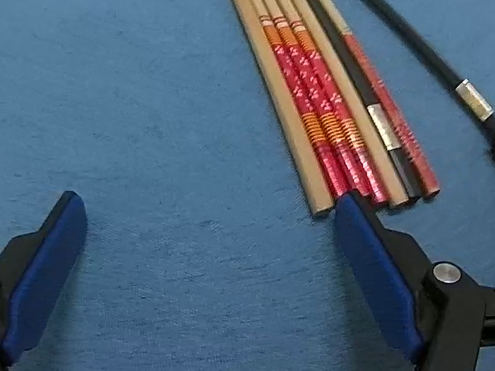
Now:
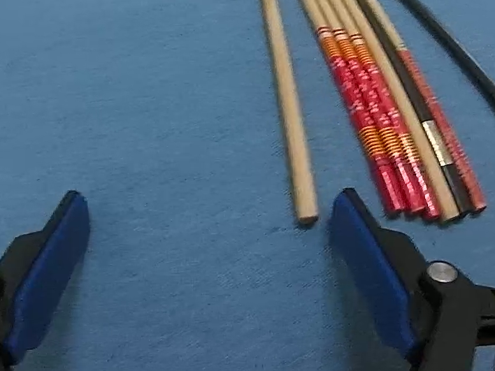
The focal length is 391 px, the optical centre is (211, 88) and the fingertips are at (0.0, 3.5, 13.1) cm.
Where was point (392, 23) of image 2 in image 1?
[336, 8]
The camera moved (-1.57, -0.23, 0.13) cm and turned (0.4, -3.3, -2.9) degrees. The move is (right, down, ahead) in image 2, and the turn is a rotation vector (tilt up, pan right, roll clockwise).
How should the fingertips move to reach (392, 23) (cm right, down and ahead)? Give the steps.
Match in image 1: (336, 8)
Lens distortion: too large to triangulate
Depth by eye ≈ 18.4 cm
Right of the camera ≈ 9.3 cm
Down from the camera ≈ -3.4 cm
From the fingertips = (right, down, depth) - fingertips = (9.3, -3.4, 18.4) - (0.0, 3.5, 13.1) = (9.3, -6.9, 5.3) cm
Between the fingers? no
